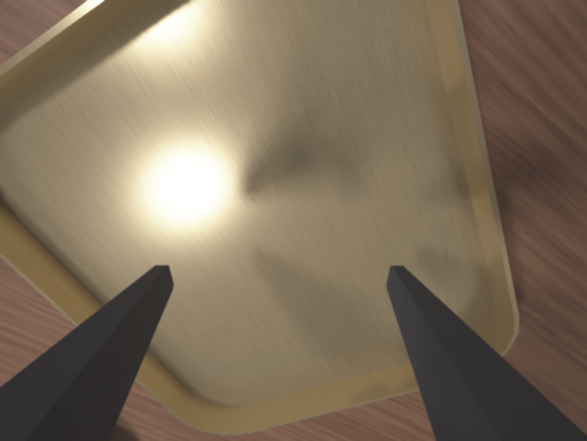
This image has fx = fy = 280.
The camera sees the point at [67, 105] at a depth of fourteen centimetres.
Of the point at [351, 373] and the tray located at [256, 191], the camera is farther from the point at [351, 373].
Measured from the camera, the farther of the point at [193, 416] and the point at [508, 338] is the point at [193, 416].
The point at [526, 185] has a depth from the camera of sixteen centimetres.
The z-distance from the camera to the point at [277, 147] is fifteen centimetres.
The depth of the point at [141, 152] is fifteen centimetres.
